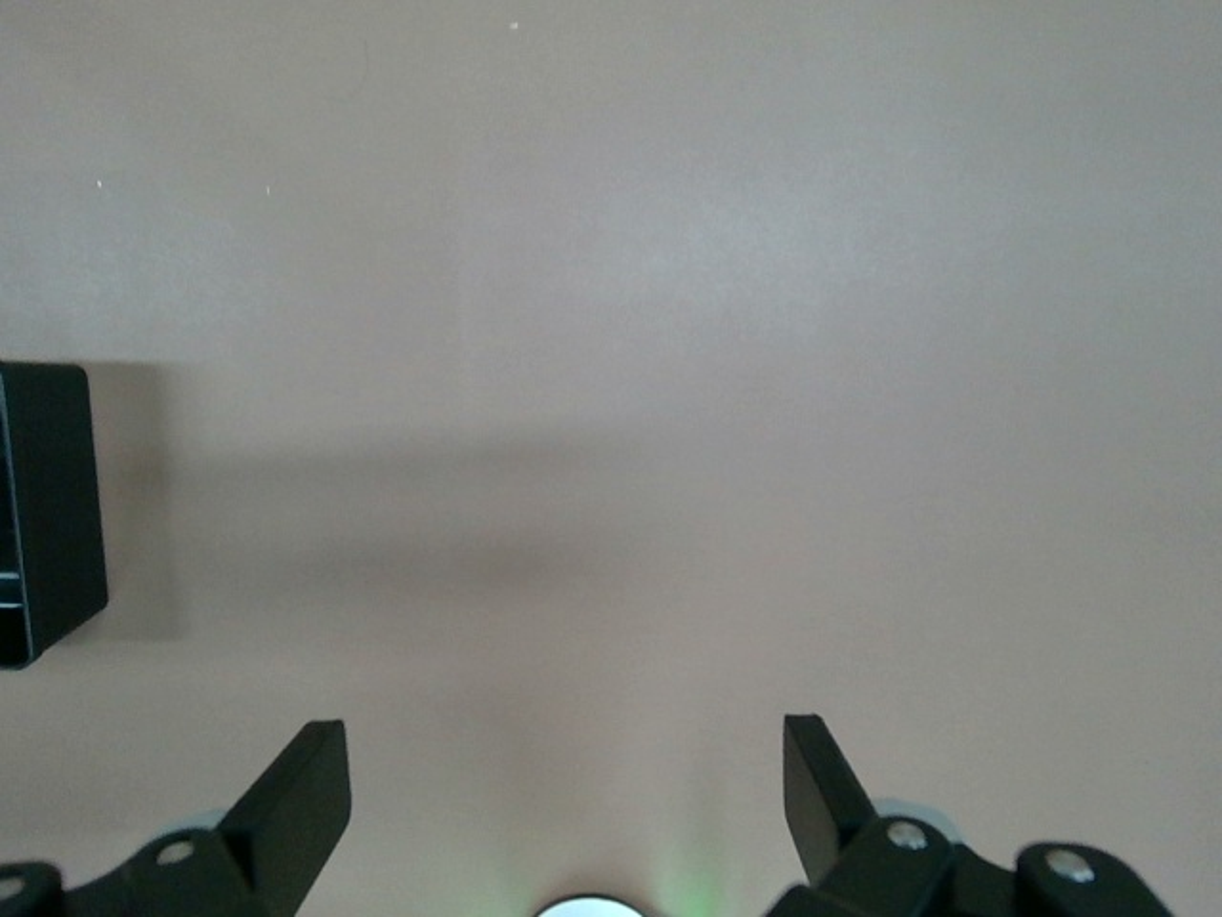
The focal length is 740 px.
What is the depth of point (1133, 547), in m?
0.651
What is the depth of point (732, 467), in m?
0.644
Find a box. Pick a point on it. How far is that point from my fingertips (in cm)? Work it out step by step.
Where the fingertips would meet: at (567, 730), depth ≈ 16.4 cm
Box: at (48, 507), depth ≈ 58.0 cm
Ahead = object depth − fingertip depth = 58.0 − 16.4 = 41.6 cm
Right of the fingertips ≈ -43.9 cm
Down from the fingertips ≈ -2.3 cm
Total distance = √(ahead² + right² + down²) = √(41.6² + (-43.9)² + (-2.3)²) = 60.5 cm
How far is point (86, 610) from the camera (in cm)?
63.6
